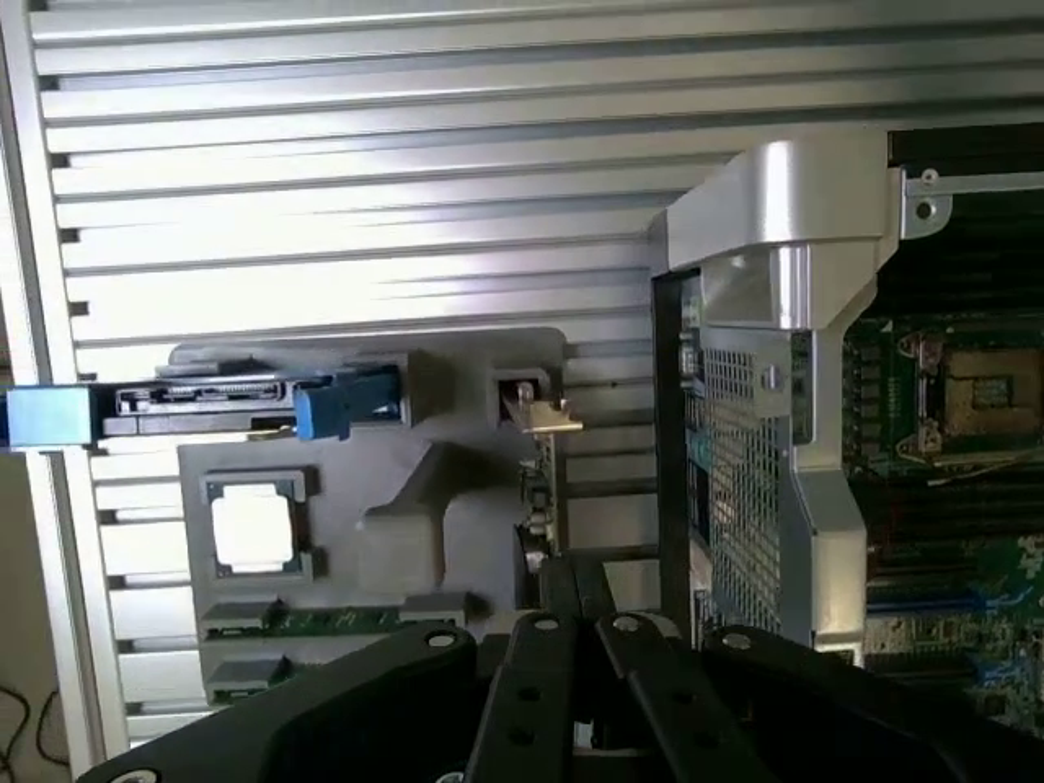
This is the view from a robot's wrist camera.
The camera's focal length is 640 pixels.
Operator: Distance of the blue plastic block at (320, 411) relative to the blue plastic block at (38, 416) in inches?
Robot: 3.5
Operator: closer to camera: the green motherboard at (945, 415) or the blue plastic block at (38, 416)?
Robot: blue plastic block
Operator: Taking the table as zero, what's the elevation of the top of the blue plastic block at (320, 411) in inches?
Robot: 6.6
